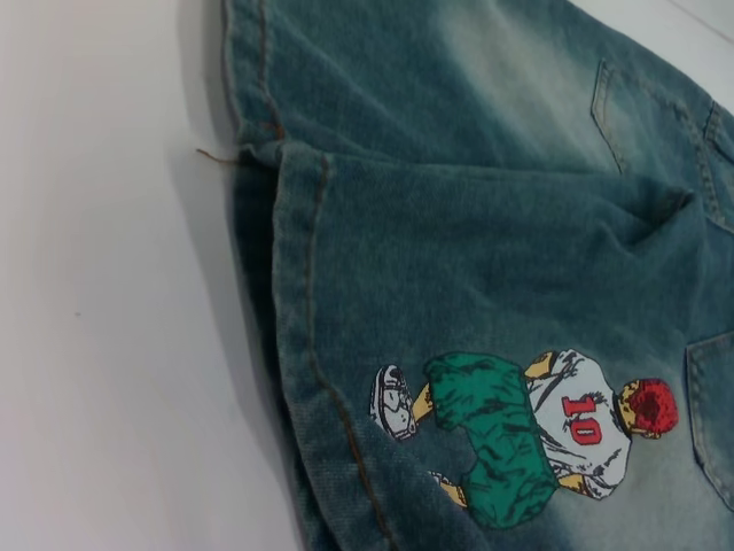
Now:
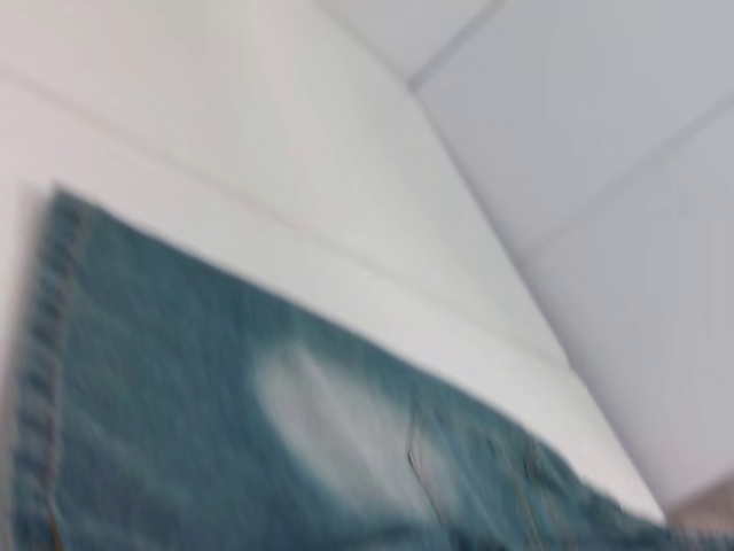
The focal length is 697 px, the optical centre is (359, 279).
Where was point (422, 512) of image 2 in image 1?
[604, 162]
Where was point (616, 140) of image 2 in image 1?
out of view
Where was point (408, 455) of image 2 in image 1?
[591, 110]
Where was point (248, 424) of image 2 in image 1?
[433, 56]
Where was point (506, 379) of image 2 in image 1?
[697, 56]
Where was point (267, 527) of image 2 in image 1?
[456, 149]
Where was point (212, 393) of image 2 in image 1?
[398, 21]
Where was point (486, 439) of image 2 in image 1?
[673, 107]
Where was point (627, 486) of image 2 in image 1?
out of view
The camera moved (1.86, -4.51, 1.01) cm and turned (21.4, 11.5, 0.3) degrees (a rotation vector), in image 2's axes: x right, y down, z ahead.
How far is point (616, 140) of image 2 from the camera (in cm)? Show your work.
Same point in image 1: out of view, so can't triangulate
Depth ≈ 101.5 cm
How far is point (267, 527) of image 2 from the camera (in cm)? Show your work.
Same point in image 1: (456, 149)
Lens distortion: small
With the camera's turn undone = (456, 149) rotated by (-21.4, -11.5, -0.3) degrees = (314, 413)
Shift in y = 413 - 527 = -114 px
Pixels from centre = 413 - 279 = 134 px
Depth = (focal length · move down - pixels from centre · move ahead) / shift = (697 · (-4.51) - 134 · 1.01) / (-114) = (-3143.47 - 135.34) / (-114) = -3278.81 / (-114) = 28.8 cm
